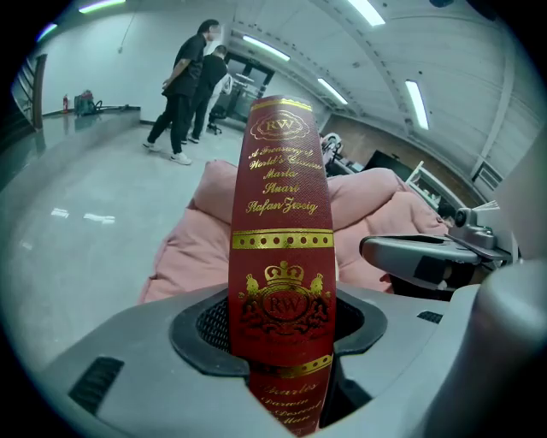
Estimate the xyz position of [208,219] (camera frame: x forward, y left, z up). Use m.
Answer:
(0.353, 0.200, -0.004)

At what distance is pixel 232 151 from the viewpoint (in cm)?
211.0

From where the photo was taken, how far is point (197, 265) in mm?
269

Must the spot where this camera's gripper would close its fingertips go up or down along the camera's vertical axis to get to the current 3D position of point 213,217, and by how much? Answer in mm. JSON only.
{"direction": "up", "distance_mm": 54}

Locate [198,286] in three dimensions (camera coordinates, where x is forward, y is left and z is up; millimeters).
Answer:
(238, 171, -148)

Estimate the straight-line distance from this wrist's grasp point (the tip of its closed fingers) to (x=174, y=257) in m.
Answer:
0.30

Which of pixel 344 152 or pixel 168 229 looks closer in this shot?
pixel 168 229

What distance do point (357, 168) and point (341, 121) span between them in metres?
2.42

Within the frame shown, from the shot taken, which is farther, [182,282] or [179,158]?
[179,158]

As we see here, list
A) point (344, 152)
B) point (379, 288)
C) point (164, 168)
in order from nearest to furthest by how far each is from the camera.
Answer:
point (379, 288)
point (164, 168)
point (344, 152)

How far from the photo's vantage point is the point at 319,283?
0.06m

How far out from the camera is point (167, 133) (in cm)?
156.9

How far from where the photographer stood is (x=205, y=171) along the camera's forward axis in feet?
1.13

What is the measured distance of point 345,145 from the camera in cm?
406.7

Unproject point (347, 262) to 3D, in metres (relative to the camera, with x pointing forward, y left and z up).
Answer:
(0.353, -0.211, -0.134)

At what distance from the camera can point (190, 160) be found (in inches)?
51.94

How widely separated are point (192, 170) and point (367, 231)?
1582mm

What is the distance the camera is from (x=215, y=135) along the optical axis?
2405mm

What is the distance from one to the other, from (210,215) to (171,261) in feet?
0.55

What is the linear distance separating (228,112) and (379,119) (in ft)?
16.73

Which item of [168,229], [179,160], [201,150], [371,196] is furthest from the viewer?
[201,150]

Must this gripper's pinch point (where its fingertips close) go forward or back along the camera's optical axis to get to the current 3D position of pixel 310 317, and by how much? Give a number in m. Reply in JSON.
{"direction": "back", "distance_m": 0.052}

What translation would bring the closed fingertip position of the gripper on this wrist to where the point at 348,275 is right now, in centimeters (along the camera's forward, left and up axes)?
(22.2, -19.8, -11.5)

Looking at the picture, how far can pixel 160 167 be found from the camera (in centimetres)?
101.5

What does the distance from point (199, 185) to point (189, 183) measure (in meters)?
0.96

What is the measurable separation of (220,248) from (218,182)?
0.18 metres

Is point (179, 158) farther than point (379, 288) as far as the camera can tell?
Yes
